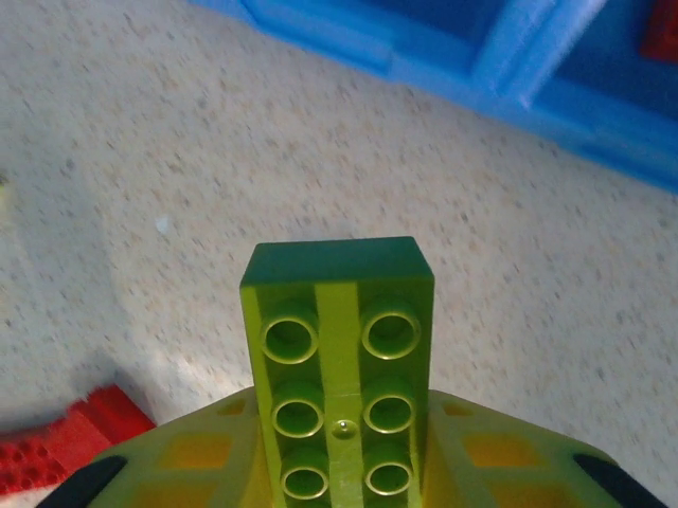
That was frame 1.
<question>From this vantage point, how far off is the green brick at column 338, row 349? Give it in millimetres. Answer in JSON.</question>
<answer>{"answer_mm": 73}</answer>
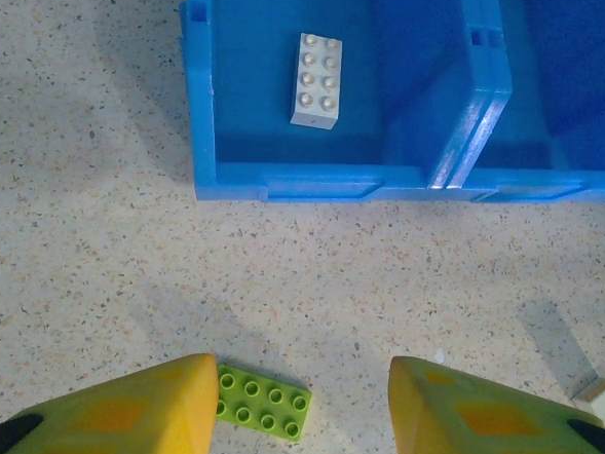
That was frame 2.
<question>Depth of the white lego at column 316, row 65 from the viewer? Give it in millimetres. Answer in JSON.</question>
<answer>{"answer_mm": 289}</answer>
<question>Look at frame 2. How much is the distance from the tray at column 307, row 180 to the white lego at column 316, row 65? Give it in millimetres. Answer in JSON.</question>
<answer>{"answer_mm": 103}</answer>
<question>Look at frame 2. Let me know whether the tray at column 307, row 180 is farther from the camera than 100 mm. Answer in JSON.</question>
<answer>{"answer": true}</answer>
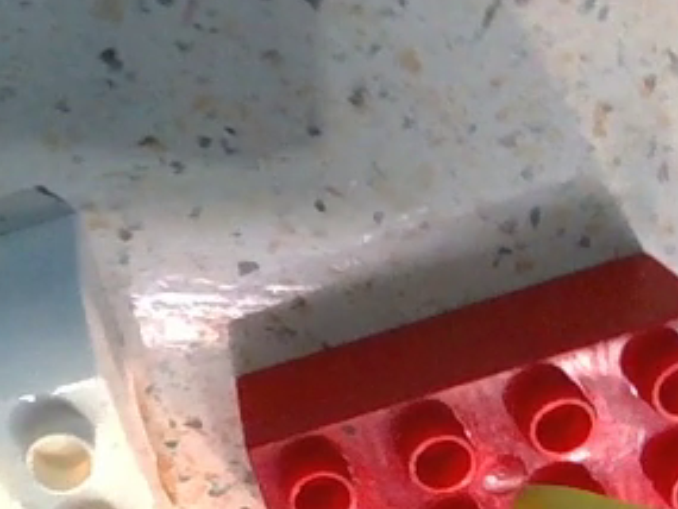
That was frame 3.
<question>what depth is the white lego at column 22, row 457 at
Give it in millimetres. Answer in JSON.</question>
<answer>{"answer_mm": 115}</answer>
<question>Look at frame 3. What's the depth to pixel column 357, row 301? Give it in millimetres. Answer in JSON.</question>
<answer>{"answer_mm": 139}</answer>
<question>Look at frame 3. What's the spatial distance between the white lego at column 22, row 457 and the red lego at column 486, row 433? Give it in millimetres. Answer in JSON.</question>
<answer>{"answer_mm": 61}</answer>
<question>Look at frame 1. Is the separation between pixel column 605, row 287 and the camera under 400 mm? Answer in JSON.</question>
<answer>{"answer": true}</answer>
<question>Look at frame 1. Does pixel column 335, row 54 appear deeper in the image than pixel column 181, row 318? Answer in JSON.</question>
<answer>{"answer": false}</answer>
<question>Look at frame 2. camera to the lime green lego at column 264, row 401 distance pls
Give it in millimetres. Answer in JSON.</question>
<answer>{"answer_mm": 249}</answer>
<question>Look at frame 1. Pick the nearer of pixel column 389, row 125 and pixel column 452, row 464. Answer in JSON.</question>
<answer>{"answer": "pixel column 452, row 464"}</answer>
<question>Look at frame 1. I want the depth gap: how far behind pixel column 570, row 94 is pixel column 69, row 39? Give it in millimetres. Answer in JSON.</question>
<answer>{"answer_mm": 71}</answer>
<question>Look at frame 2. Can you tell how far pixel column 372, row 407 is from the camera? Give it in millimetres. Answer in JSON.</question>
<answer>{"answer_mm": 272}</answer>
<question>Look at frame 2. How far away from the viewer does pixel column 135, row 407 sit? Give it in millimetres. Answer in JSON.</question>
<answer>{"answer_mm": 69}</answer>
